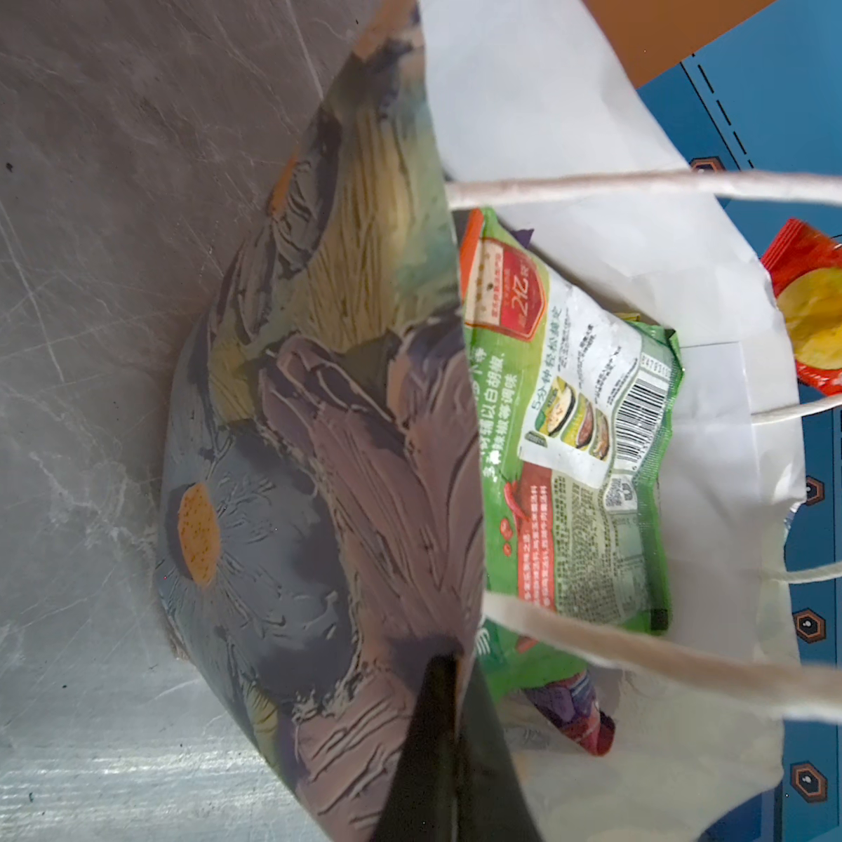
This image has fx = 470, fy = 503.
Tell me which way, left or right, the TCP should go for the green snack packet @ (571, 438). I'm going with right.
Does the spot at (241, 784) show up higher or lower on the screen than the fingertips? In the picture, the spot at (241, 784) appears lower than the fingertips.
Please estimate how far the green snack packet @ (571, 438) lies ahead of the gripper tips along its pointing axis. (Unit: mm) Roughly 79 mm.
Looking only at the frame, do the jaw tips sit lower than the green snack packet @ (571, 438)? Yes.
